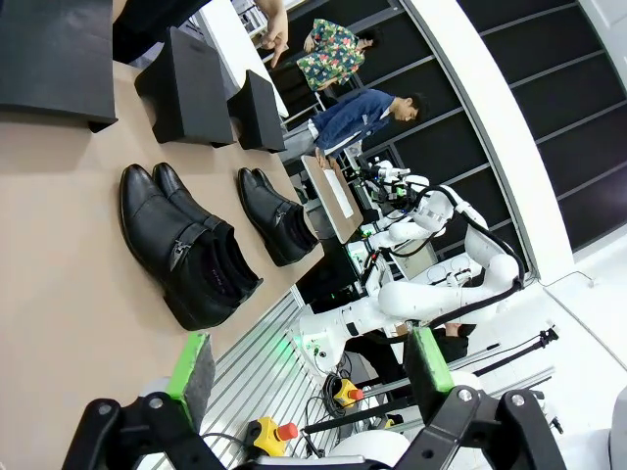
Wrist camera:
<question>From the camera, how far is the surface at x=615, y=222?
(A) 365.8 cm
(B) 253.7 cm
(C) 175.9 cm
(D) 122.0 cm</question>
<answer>A</answer>
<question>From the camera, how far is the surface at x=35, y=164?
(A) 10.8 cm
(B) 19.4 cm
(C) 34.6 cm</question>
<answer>C</answer>
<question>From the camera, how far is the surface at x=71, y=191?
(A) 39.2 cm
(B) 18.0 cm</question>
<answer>A</answer>
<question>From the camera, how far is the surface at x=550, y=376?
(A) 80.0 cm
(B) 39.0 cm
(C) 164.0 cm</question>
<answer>A</answer>
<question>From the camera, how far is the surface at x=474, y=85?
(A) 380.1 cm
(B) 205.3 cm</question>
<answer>A</answer>
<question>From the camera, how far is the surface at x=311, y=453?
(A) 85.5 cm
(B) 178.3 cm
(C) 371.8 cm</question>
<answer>A</answer>
